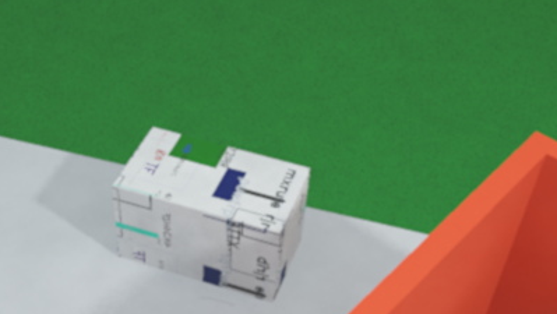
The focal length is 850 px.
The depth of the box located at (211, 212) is 562 millimetres.
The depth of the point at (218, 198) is 572 millimetres.
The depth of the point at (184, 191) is 575 millimetres.
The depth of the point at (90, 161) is 701 millimetres.
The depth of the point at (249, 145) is 1696 millimetres.
